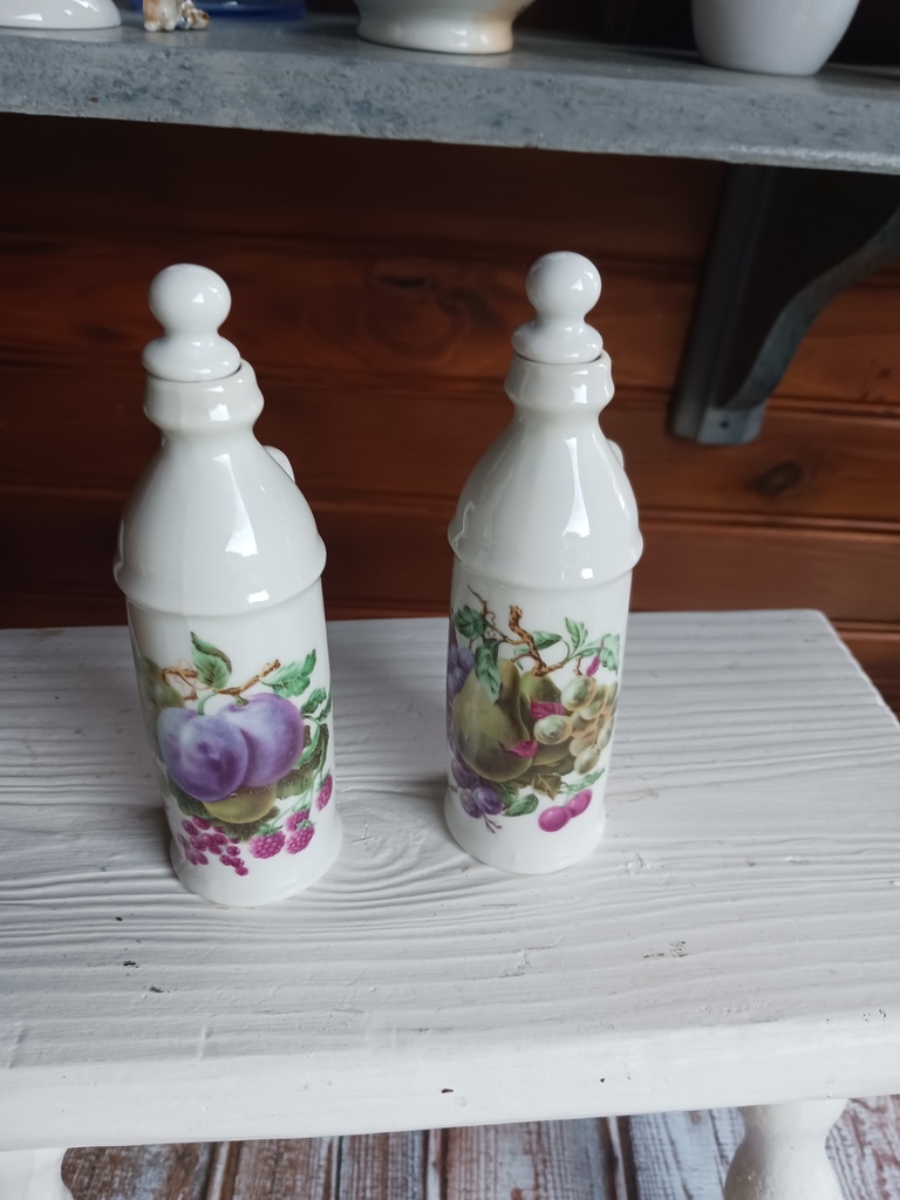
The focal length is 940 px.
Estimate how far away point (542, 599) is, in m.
0.326
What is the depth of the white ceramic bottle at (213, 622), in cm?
34.4
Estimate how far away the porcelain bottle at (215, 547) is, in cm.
34.4
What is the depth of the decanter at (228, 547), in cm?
34.4
